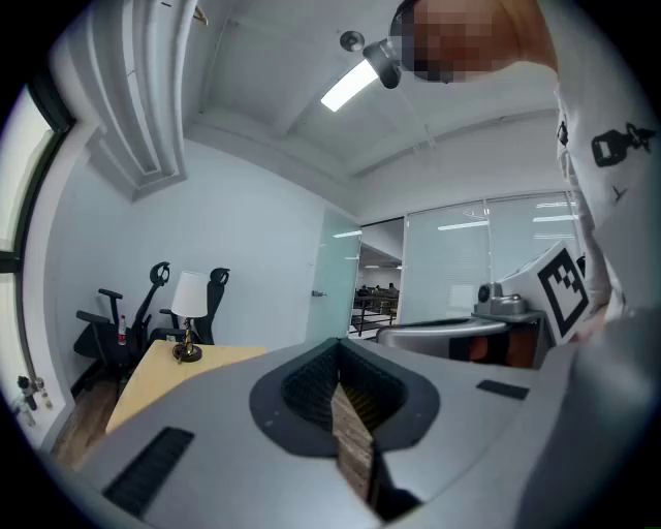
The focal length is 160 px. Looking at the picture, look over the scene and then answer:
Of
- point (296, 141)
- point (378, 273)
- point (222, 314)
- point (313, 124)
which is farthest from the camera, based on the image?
point (378, 273)

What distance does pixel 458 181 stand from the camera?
1.59 m

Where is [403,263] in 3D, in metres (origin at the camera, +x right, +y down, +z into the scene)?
(0.971, 0.009, 2.033)

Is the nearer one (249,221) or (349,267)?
(249,221)

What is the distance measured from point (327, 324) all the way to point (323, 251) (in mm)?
1137

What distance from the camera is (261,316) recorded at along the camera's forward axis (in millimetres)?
1732

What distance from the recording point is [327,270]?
2363 millimetres

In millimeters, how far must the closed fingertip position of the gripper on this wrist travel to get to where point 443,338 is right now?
73

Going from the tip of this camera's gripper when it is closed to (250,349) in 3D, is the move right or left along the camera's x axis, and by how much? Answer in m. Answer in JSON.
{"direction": "left", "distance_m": 0.463}

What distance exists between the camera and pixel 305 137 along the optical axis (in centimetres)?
215.7

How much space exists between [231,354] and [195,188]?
1.75m

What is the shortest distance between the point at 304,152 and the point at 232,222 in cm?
167.8

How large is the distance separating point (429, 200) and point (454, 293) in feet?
4.26

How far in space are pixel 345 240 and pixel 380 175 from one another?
1.43 metres

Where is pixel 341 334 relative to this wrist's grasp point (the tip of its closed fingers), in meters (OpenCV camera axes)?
(0.137, 1.136, 2.359)

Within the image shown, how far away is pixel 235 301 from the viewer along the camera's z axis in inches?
61.34

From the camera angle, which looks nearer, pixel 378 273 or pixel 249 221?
pixel 249 221

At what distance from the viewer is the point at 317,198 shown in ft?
7.55

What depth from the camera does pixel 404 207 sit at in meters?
2.20

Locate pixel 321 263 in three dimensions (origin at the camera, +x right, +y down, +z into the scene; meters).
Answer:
(-0.163, 0.010, 2.302)

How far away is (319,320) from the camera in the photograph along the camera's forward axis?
223.1cm

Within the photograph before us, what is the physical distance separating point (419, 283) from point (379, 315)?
8.025 feet

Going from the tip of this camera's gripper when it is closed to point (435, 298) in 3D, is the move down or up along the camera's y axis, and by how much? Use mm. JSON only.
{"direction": "down", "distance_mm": 362}

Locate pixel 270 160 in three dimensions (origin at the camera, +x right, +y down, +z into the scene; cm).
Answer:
(-90.5, -148.8, 192.7)

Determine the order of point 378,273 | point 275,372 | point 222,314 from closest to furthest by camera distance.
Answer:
point 275,372 < point 222,314 < point 378,273

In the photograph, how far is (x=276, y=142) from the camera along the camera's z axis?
194.6 cm

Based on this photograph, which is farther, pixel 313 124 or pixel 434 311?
pixel 313 124
